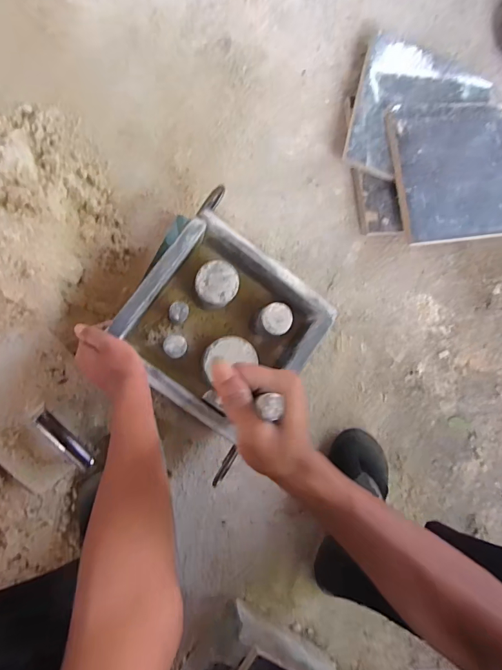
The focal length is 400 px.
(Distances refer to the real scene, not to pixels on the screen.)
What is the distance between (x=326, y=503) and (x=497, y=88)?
2.899 ft

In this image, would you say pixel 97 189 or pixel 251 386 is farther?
pixel 97 189

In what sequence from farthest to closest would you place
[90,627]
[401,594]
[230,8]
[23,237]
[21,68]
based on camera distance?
[230,8] → [21,68] → [23,237] → [401,594] → [90,627]

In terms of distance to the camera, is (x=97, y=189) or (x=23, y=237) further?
(x=97, y=189)

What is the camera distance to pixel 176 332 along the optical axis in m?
0.600

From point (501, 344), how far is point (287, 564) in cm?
56.0

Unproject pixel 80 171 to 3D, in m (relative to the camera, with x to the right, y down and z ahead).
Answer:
(-0.266, -0.251, 0.616)

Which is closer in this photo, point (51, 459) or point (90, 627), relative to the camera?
point (90, 627)

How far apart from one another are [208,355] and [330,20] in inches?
25.58

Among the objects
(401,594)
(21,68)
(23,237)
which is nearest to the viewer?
(401,594)

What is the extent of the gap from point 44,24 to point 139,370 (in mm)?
580

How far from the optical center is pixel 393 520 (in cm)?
33.5

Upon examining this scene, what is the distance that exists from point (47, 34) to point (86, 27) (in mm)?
62

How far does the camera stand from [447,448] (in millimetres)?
738

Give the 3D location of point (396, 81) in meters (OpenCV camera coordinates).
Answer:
(0.252, -0.442, 0.742)

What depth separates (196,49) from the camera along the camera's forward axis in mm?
687

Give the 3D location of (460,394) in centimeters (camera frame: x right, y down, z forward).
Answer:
(37.7, 11.1, 75.1)

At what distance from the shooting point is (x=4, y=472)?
1.782ft

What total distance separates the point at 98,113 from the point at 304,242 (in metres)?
0.396

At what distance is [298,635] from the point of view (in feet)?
2.141

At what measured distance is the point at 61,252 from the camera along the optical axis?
56.7 cm

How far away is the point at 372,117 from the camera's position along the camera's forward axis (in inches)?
28.27

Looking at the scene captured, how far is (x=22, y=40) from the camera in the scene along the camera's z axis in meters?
0.620
